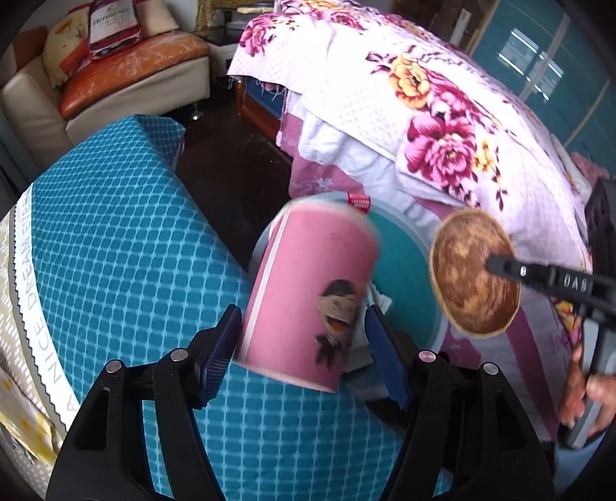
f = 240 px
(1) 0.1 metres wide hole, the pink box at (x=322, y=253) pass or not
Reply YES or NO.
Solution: YES
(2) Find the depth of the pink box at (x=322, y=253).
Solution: 10.0 centimetres
